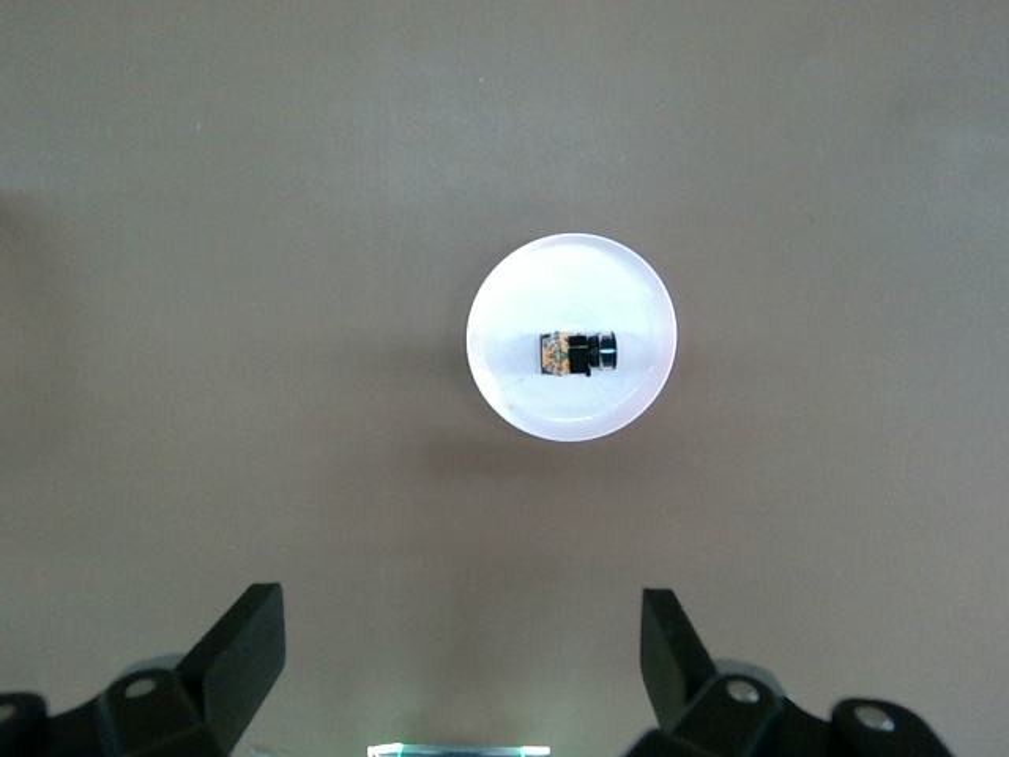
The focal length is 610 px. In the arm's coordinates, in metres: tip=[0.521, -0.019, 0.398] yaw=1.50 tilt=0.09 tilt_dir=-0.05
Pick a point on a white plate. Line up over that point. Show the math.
White plate: at (565, 283)
Where the gripper would land: (491, 357)
Gap right in the picture ≈ 0.068 m
Gap up in the picture ≈ 0.066 m
Picture right, in the arm's axes = (cos(yaw), sin(yaw)) = (cos(1.50), sin(1.50)) = (0.071, 0.997)
Picture up, in the arm's axes = (-sin(yaw), cos(yaw)) = (-0.997, 0.071)
Move = gap right * picture right + gap up * picture up = 0.068 * (0.071, 0.997) + 0.066 * (-0.997, 0.071) = (-0.061, 0.072) m
Target = tip + move = (0.521, -0.019) + (-0.061, 0.072) = (0.460, 0.053) m
Length of the move = sqrt((-0.061)^2 + 0.072^2) = 0.094 m
Lined up before moving (within 0.02 m)? 0.094 >= 0.02, so no
